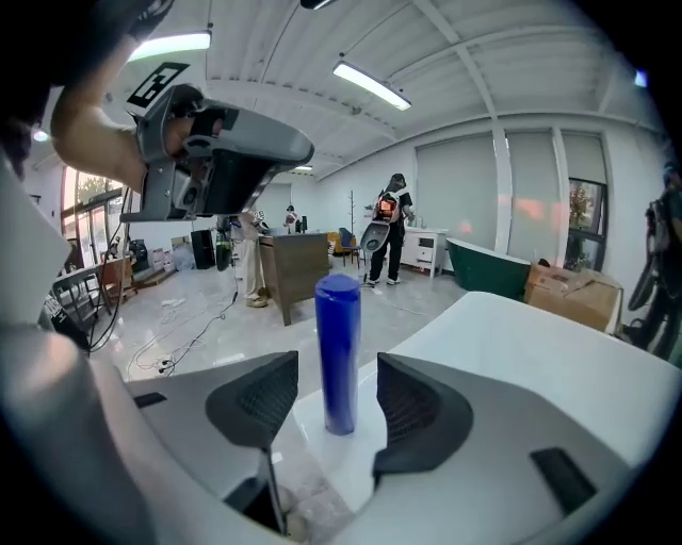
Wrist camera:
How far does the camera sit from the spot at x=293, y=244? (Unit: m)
1.178 meters.
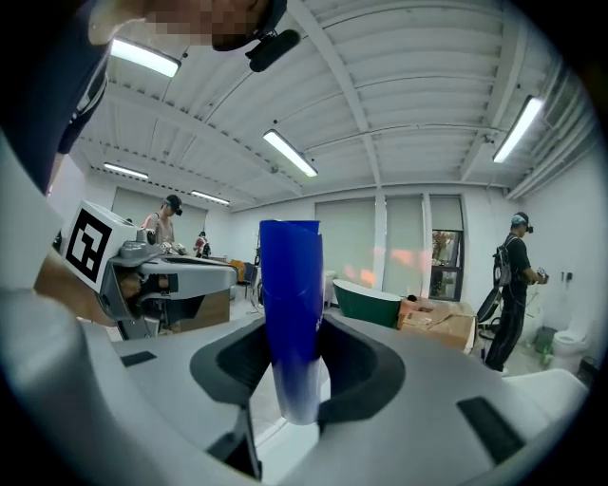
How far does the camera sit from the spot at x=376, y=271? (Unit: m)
2.642 meters.
